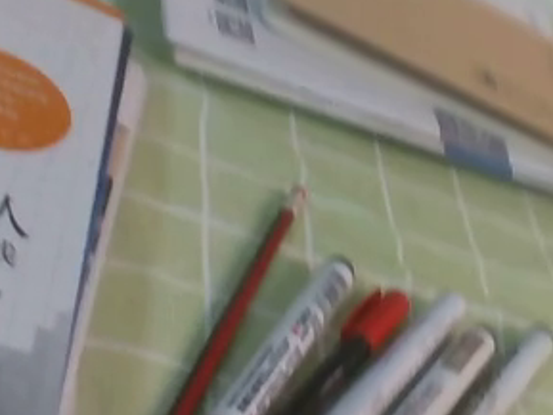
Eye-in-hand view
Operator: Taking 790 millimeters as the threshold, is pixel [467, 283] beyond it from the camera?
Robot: No.
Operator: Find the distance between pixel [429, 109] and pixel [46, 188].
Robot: About 254 millimeters.
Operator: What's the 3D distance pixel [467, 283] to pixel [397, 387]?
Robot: About 108 millimeters.
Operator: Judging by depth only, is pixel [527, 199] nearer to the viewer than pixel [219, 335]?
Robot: No.
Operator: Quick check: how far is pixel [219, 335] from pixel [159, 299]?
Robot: About 25 millimeters.
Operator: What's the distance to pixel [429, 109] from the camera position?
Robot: About 566 millimeters.
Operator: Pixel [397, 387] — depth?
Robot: About 417 millimeters.
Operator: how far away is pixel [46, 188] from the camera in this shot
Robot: About 362 millimeters.
